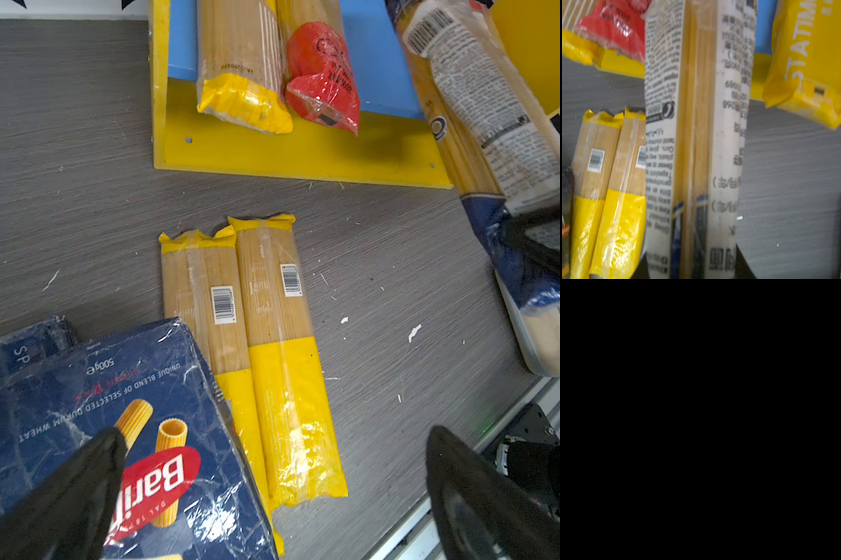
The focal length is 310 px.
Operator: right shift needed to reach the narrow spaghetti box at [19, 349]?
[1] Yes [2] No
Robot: [2]
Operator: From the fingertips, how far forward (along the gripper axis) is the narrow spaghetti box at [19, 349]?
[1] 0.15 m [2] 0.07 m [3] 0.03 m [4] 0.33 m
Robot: [1]
